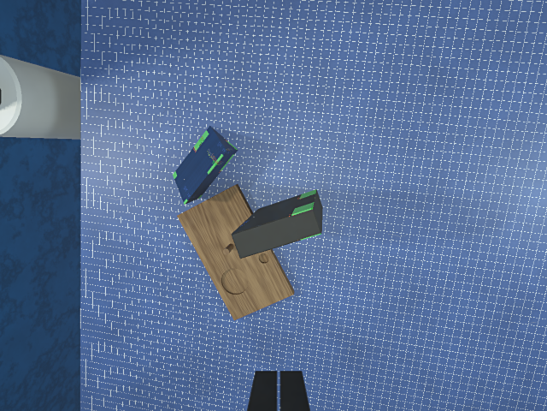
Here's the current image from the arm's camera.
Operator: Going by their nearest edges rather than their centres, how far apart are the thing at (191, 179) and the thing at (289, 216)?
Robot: About 56 mm
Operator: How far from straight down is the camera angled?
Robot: About 13 deg
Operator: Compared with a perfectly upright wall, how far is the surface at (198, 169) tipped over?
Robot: About 42 deg
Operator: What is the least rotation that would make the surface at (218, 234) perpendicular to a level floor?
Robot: About 90 deg
